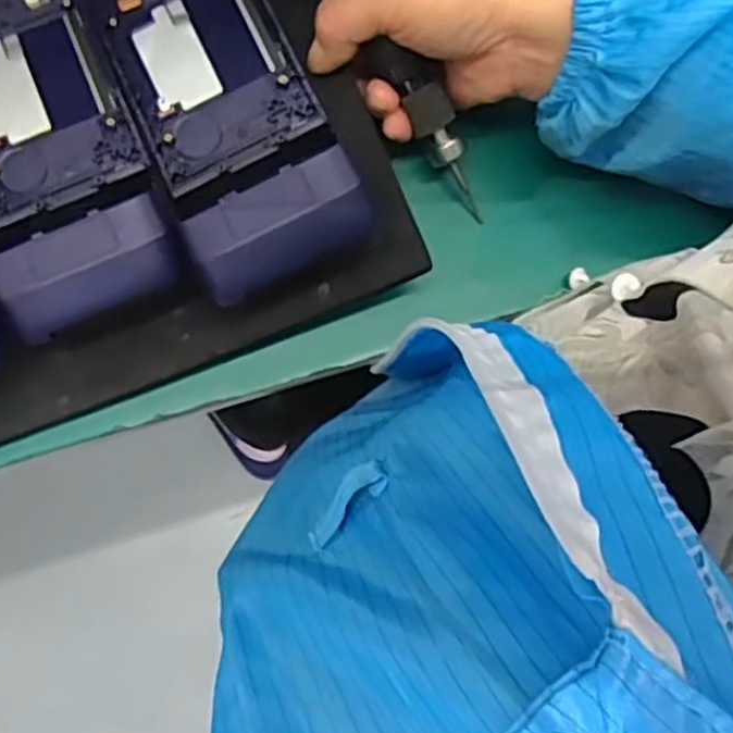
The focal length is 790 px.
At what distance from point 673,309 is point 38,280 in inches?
9.53

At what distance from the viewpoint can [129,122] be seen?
1.224 ft

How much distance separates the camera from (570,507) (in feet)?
0.56

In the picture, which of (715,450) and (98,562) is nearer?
(715,450)

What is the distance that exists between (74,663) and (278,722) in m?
0.97

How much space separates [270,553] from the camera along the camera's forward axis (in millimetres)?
286

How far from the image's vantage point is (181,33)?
1.254 feet

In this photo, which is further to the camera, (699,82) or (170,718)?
(170,718)

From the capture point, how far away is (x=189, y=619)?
111.3 centimetres

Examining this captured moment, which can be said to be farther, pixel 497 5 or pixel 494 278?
pixel 494 278

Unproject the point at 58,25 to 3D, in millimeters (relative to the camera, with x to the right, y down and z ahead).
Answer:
(-156, -173, 383)

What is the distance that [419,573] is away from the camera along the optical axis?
215 mm

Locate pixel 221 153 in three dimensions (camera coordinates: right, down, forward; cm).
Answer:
(-7.0, -10.2, 37.3)

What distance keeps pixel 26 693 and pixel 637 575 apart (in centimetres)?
106.7

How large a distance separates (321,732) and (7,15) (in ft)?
1.21

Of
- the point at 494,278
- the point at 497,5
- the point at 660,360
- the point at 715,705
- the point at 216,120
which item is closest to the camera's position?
the point at 715,705

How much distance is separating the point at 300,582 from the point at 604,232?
26.5 cm

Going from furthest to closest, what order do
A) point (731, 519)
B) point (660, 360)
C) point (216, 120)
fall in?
point (216, 120), point (660, 360), point (731, 519)

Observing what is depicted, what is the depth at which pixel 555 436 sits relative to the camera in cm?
19.0

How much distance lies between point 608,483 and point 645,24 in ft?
0.74

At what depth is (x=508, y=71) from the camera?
14.21 inches

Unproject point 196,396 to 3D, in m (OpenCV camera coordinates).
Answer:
(-0.085, 0.015, 0.386)

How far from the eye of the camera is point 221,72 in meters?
0.38
